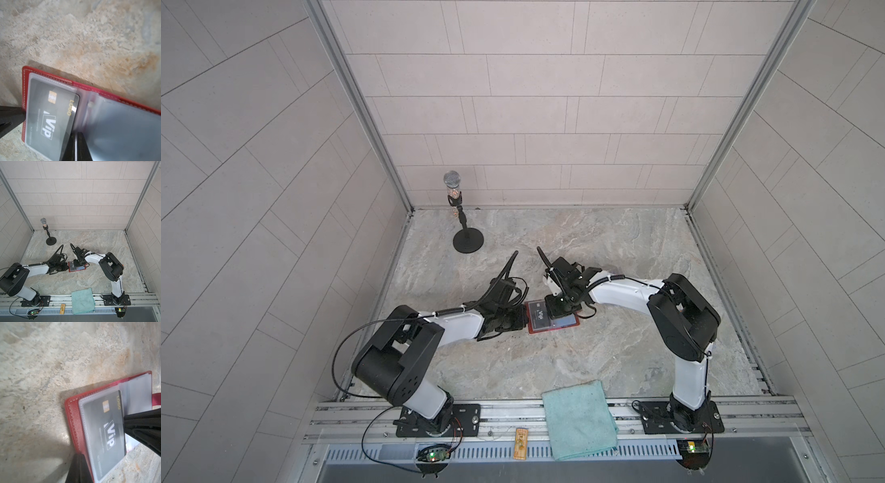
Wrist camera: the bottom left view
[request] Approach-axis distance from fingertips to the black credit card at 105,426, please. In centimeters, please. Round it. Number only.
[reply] 2
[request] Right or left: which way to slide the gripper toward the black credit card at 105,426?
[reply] right
